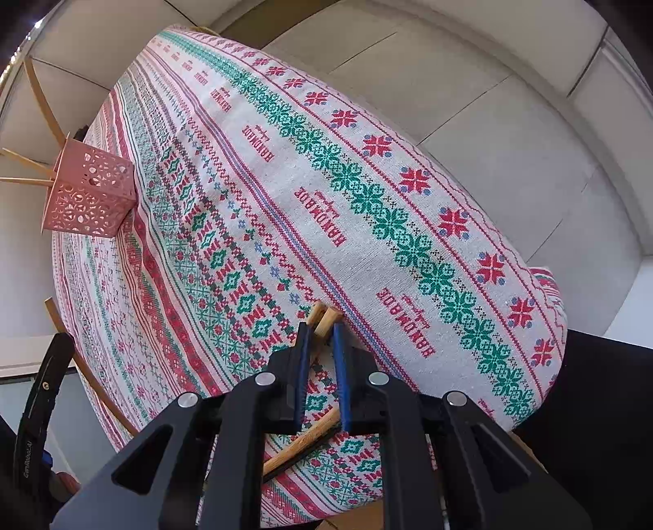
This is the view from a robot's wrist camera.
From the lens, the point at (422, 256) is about 4.4 inches away.
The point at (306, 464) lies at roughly 5.1 inches from the camera.
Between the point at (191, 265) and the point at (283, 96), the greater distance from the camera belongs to the point at (191, 265).
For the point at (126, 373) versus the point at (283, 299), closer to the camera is the point at (283, 299).
